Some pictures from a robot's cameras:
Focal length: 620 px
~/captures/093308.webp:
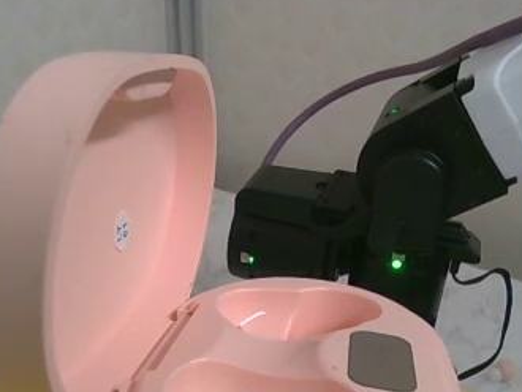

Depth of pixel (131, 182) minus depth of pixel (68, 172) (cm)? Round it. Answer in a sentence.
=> Pixel (131, 182) is farther from the camera than pixel (68, 172) by 3 centimetres.
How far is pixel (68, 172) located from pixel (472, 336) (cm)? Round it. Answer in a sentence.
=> Pixel (68, 172) and pixel (472, 336) are 58 centimetres apart.
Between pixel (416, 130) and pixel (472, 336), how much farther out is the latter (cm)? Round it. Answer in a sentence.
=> Relative to pixel (416, 130), pixel (472, 336) is further back by 29 centimetres.
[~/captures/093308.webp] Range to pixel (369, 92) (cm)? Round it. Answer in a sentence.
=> Seen from the camera, pixel (369, 92) lies at a depth of 75 centimetres.
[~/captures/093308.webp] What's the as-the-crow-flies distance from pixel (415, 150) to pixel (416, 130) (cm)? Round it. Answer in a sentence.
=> From pixel (415, 150) to pixel (416, 130) it is 1 centimetre.
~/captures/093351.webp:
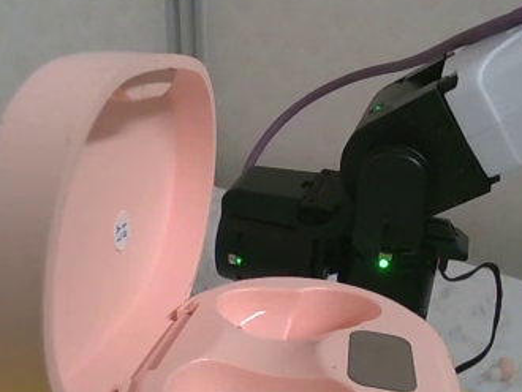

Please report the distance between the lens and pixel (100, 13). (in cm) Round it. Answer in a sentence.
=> The camera is separated from pixel (100, 13) by 71 centimetres.
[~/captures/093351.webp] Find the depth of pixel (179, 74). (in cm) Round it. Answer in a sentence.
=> The z-distance from the camera to pixel (179, 74) is 8 centimetres.
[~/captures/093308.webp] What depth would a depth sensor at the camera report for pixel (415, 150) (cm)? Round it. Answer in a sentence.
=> Pixel (415, 150) appears at a camera distance of 29 centimetres.
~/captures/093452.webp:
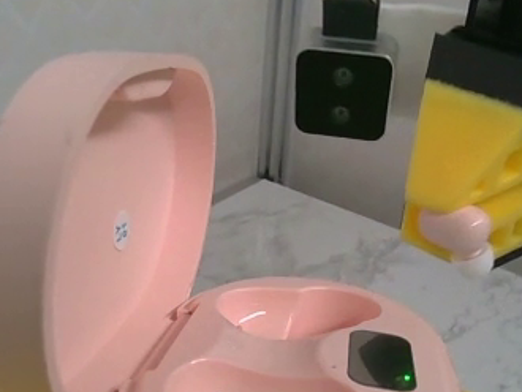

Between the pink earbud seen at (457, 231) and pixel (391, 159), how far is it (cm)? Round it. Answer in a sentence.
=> Measured in 3D, the distance from pixel (391, 159) to the pink earbud seen at (457, 231) is 66 centimetres.
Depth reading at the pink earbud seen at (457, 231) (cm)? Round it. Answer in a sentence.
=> Seen from the camera, the pink earbud seen at (457, 231) lies at a depth of 18 centimetres.
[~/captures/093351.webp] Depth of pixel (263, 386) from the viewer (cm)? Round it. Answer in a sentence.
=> The range from the camera to pixel (263, 386) is 7 centimetres.
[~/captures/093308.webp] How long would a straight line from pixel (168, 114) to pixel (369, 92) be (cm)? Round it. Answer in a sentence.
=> As the crow flies, pixel (168, 114) to pixel (369, 92) is 68 centimetres.
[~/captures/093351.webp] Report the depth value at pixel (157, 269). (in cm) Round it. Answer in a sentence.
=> Relative to the camera, pixel (157, 269) sits at a depth of 10 centimetres.
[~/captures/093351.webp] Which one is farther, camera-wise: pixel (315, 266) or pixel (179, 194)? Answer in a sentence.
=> Of pixel (315, 266) and pixel (179, 194), the more distant from the viewpoint is pixel (315, 266).
